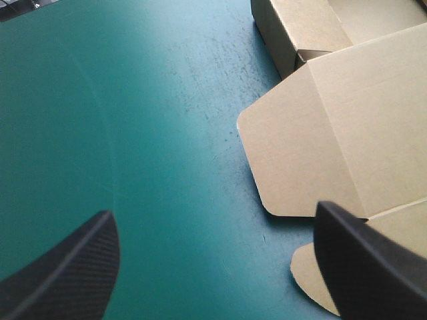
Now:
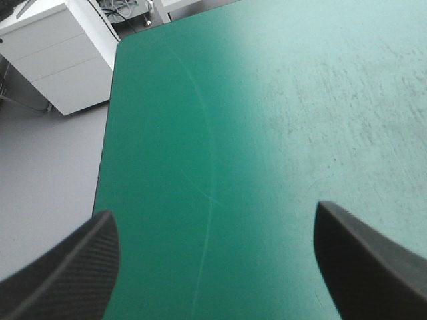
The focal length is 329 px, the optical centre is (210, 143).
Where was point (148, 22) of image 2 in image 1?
[36, 5]
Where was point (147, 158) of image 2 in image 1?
[37, 159]
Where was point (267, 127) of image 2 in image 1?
[164, 109]
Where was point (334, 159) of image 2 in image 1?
[230, 132]
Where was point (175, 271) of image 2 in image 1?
hidden
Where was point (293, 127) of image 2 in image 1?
[189, 106]
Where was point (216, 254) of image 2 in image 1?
[125, 248]
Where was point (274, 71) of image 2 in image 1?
[166, 50]
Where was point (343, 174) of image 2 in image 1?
[240, 145]
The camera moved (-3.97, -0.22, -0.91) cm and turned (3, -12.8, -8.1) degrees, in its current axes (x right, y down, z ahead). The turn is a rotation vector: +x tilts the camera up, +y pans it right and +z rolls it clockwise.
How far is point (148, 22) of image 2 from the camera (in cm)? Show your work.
Same point in image 1: (36, 5)
Lens distortion: small
Corrected for the turn = (36, 5) rotated by (-3, 12.8, 8.1) degrees = (141, 19)
Shift in x = 141 - 148 = -7 px, too small to triangulate
Depth ≈ 222.9 cm
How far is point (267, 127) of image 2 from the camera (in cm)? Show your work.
Same point in image 1: (164, 109)
Lens distortion: small
Corrected for the turn = (164, 109) rotated by (-3, 12.8, 8.1) degrees = (242, 126)
Shift in x = 242 - 267 = -25 px
Pixels from centre = 242 - 210 = 32 px
Depth = (focal length * move right - pixels from centre * move ahead) / shift = (329 * (-3.97) - 32 * (-0.91)) / (-25) = (-1306.13 - (-29.12)) / (-25) = -1277.01 / (-25) = 51.1 cm
